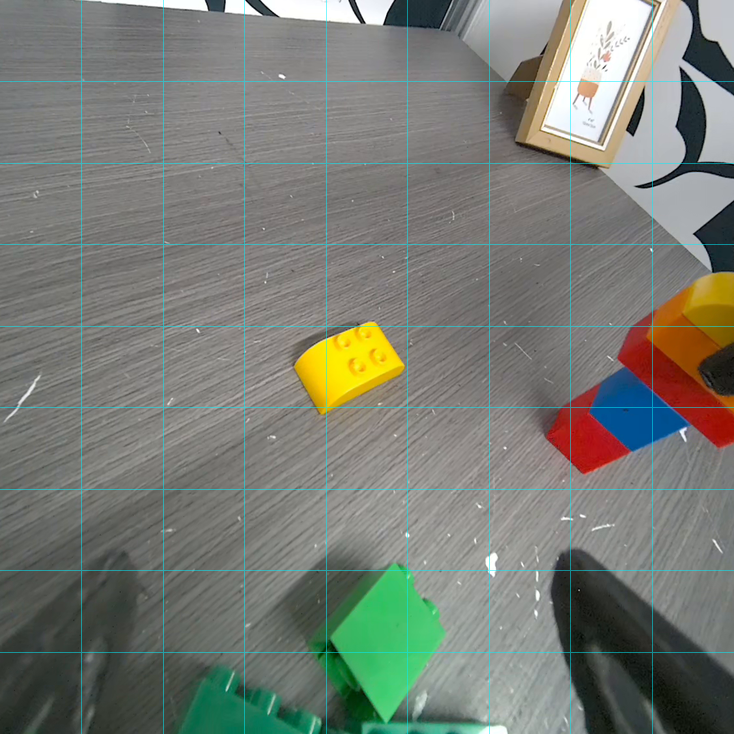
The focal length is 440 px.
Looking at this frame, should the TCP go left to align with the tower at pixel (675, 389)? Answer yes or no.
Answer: no
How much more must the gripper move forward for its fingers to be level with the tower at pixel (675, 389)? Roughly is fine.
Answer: Roughly 5 inches ahead of the tips.
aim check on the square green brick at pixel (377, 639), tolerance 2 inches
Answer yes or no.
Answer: no
